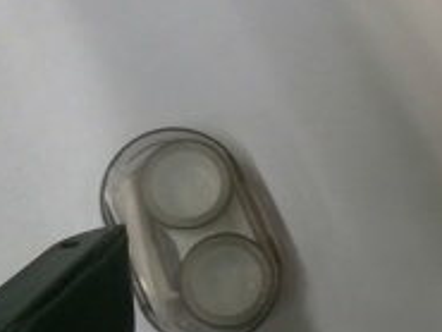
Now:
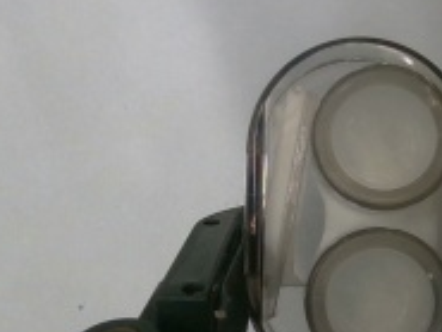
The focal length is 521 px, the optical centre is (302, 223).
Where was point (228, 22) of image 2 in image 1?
[124, 85]
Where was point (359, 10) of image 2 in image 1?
[254, 72]
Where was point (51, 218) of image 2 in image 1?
out of view
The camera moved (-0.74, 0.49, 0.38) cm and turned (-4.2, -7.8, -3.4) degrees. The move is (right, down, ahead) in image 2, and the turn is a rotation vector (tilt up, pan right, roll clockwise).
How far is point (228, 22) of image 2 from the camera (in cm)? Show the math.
In image 1: (124, 85)
Lens distortion: small
Without the rotation = (124, 85) rotated by (4.2, 7.8, 3.4) degrees = (206, 41)
Parallax in x = 206 - 228 = -22 px
Pixels from centre = 206 - 302 = -96 px
Depth = (focal length × move right - pixels from centre × move ahead) / parallax = (521 × (-0.74) - (-96) × 0.38) / (-22) = (-385.54 - (-36.48)) / (-22) = -349.06 / (-22) = 15.9 cm
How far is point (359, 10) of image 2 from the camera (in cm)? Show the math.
In image 1: (254, 72)
Lens distortion: small
Without the rotation = (254, 72) rotated by (4.2, 7.8, 3.4) degrees = (335, 29)
Parallax in x = 335 - 359 = -24 px
Pixels from centre = 335 - 302 = 33 px
Depth = (focal length × move right - pixels from centre × move ahead) / parallax = (521 × (-0.74) - 33 × 0.38) / (-24) = (-385.54 - 12.54) / (-24) = -398.08 / (-24) = 16.6 cm
